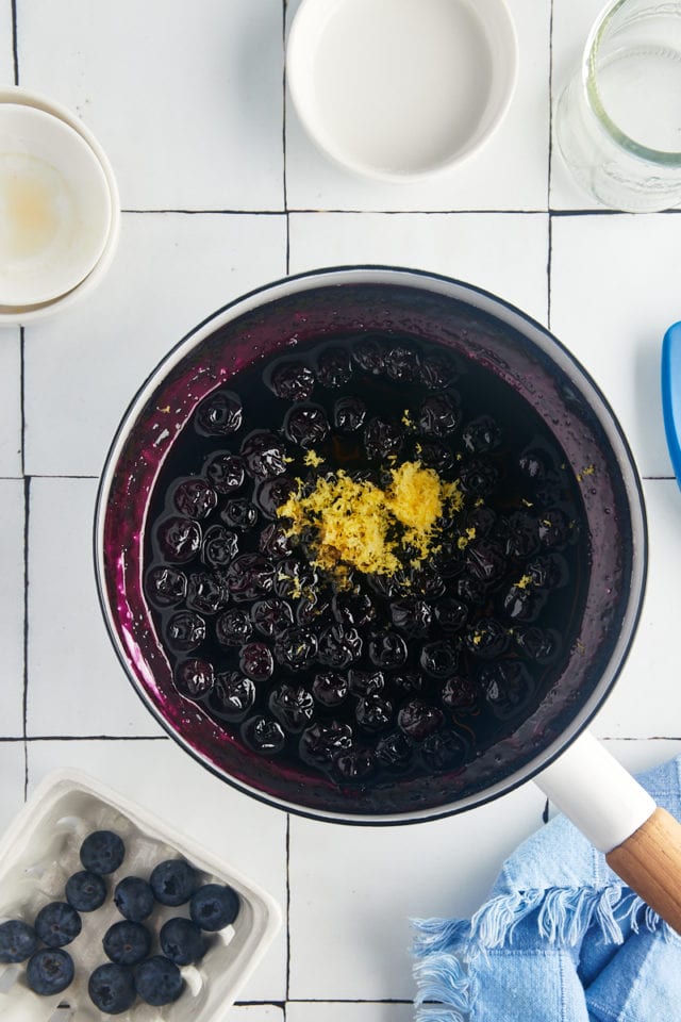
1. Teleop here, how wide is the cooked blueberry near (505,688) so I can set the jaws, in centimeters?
1.7
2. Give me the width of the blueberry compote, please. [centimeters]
14.8
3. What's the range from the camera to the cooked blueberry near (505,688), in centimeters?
48.9
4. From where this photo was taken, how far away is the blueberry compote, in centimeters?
49.5
